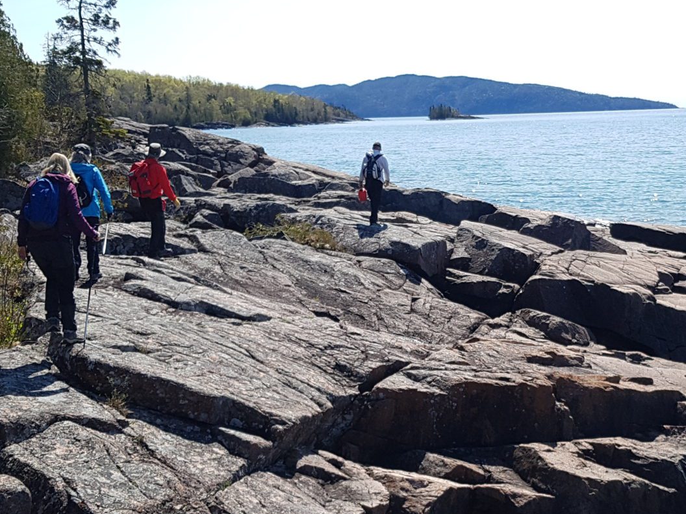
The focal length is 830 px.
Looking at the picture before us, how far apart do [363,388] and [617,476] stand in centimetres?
466

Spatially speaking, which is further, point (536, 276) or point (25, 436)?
point (536, 276)

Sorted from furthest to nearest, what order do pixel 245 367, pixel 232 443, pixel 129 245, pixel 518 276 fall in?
pixel 518 276, pixel 129 245, pixel 245 367, pixel 232 443

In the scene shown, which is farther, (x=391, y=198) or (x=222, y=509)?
(x=391, y=198)

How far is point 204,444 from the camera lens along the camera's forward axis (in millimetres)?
10663

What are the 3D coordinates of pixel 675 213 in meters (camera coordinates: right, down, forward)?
(21.94, -2.89, 53.05)

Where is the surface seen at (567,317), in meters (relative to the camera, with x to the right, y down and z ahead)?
(6.10, 1.63, 22.00)

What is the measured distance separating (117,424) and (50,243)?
3.04 metres

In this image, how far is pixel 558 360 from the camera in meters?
17.1

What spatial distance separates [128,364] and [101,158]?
1144 inches

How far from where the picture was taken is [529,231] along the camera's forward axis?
28238mm

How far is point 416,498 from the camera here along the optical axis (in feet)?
40.3

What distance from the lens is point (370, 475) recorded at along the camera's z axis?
12.5 metres

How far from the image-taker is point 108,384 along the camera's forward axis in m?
11.0

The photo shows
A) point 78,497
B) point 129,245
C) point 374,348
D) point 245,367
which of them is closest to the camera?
point 78,497

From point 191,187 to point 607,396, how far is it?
66.2 ft

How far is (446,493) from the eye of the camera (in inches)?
496

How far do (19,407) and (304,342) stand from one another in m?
5.87

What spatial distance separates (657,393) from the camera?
624 inches

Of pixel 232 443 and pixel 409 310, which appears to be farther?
pixel 409 310

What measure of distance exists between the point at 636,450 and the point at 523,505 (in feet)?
9.29

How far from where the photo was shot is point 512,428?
14728 mm

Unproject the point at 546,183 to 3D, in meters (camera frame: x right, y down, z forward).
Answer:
(17.95, -6.47, 72.26)
